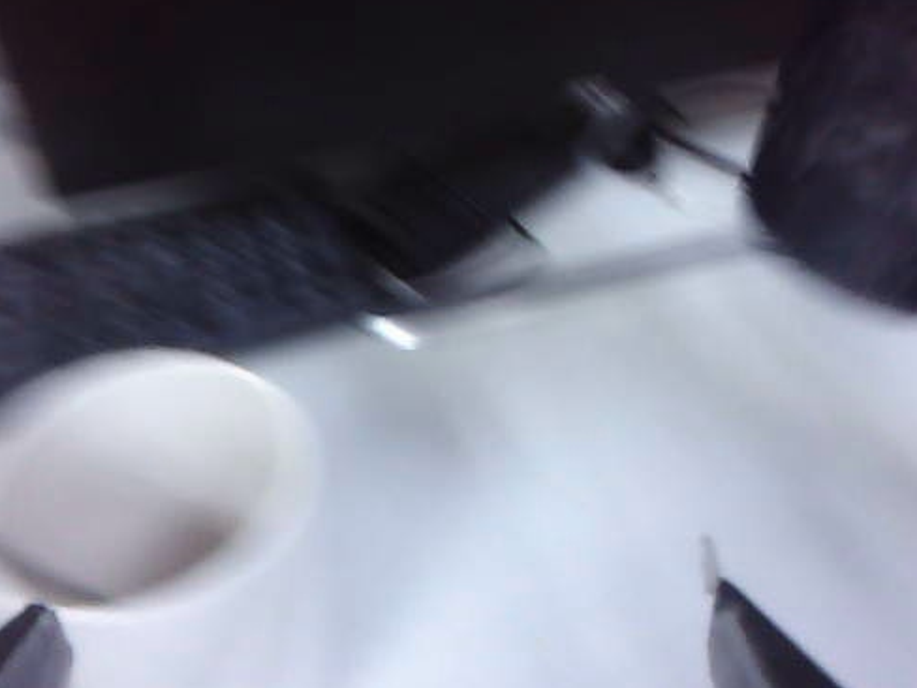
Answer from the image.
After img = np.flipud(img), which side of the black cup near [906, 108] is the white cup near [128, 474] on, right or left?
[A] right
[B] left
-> [B]
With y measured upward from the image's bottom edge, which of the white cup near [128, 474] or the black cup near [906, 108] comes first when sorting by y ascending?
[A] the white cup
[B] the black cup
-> [A]
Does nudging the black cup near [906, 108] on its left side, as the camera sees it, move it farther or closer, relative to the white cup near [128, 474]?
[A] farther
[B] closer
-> [A]
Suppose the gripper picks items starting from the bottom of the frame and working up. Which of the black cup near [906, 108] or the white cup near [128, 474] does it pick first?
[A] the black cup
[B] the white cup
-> [B]
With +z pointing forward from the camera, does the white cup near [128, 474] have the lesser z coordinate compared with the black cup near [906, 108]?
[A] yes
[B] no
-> [B]
